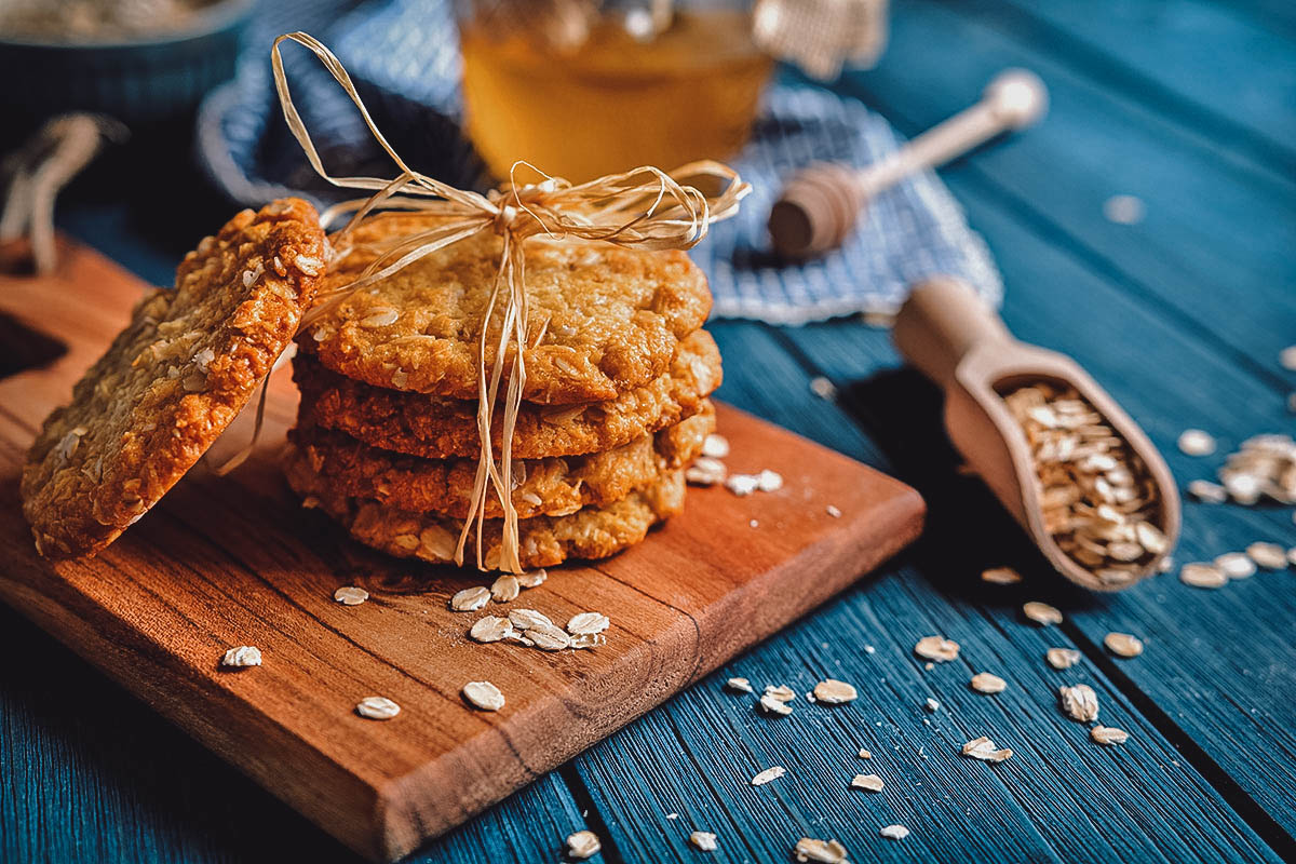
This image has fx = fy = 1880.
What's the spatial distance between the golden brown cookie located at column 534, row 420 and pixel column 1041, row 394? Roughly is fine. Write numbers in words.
one hundred seventeen millimetres
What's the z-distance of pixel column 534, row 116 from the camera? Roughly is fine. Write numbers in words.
four hundred eighty-three millimetres
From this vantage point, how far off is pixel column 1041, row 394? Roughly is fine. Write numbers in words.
three hundred ninety-one millimetres
